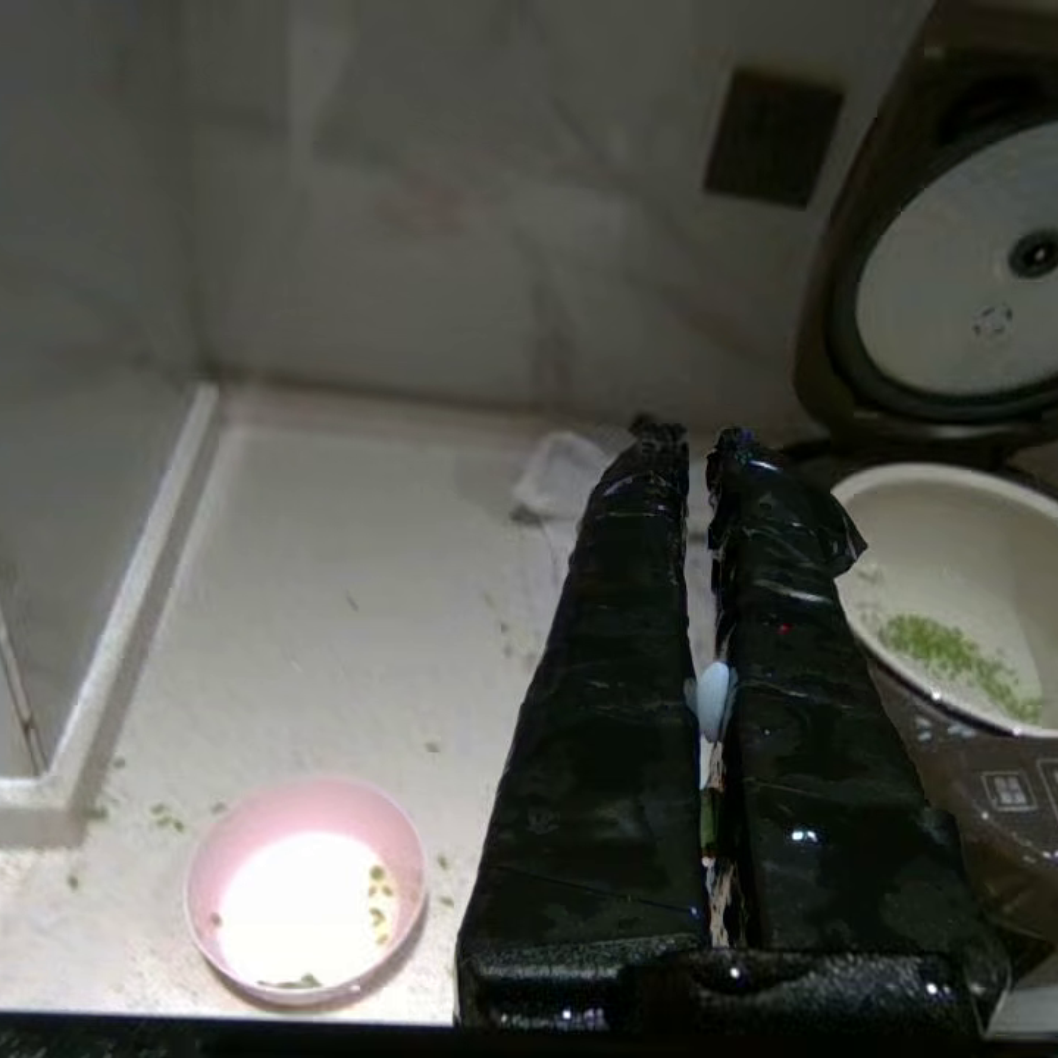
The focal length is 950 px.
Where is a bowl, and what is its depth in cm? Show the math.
Position in the image: (304, 886)
Endpoints: (226, 813), (389, 961)
Size in the image = sqrt((389 - 226)^2 + (961 - 813)^2) = 220 px
True size ≈ 11.8 cm
Distance from the camera = focal length * true size / size in the image = 950 * 11.8 / 220 = 51.0 cm
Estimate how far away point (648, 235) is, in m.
0.77
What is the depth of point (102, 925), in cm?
48.4
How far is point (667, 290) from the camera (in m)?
0.81
